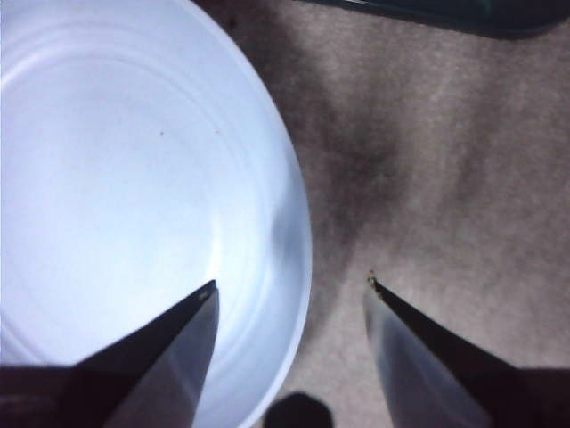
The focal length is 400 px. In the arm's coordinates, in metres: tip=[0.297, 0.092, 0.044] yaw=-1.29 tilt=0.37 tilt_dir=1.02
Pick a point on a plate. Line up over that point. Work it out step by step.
Plate: at (153, 180)
Spot straight below the gripper: (303, 298)
Offset right in the picture: about -0.068 m
Offset up in the picture: about 0.037 m
Picture right, in the arm's axes = (cos(yaw), sin(yaw)) = (cos(-1.29), sin(-1.29)) = (0.277, -0.961)
Picture up, in the arm's axes = (-sin(yaw), cos(yaw)) = (0.961, 0.277)
Move = offset right * picture right + offset up * picture up = -0.068 * (0.277, -0.961) + 0.037 * (0.961, 0.277) = (0.017, 0.076) m
Goal = tip + move = (0.297, 0.092) + (0.017, 0.076) = (0.314, 0.168) m
Length of the move = sqrt(0.017^2 + 0.076^2) = 0.078 m
Lined up before the move (within 0.02 m)? 0.078 >= 0.02, so no
